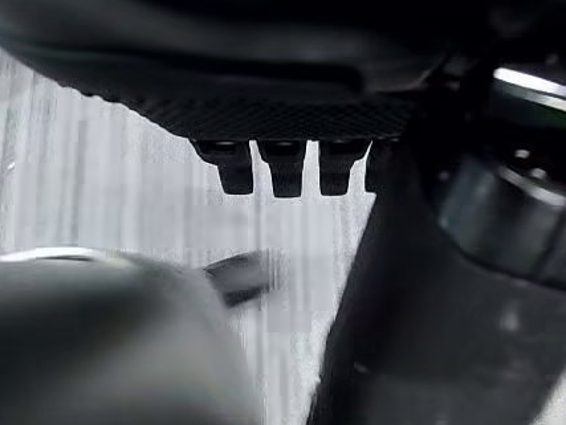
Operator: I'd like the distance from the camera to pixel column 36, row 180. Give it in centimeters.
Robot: 72.6
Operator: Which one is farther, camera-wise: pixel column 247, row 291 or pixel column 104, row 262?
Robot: pixel column 247, row 291
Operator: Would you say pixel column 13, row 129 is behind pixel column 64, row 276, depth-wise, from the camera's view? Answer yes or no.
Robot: Yes
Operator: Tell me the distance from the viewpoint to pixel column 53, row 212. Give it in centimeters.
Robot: 70.4
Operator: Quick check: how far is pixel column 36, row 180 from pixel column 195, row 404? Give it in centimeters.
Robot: 75.8
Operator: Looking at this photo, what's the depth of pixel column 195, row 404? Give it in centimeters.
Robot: 8.9
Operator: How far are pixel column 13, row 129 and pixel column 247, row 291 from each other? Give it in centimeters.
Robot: 51.5
